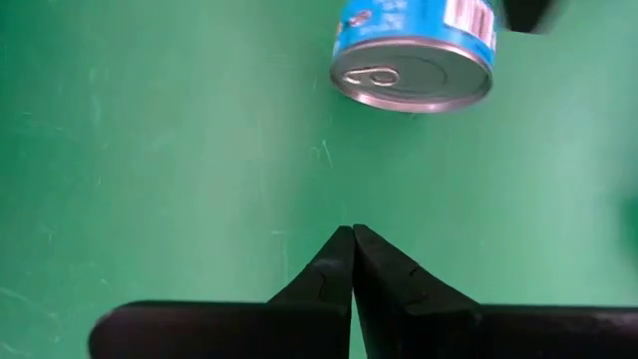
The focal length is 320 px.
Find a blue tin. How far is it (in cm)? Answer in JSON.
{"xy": [414, 50], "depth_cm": 13.6}
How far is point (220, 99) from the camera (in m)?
0.212
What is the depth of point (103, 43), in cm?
20.8
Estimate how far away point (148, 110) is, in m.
0.209
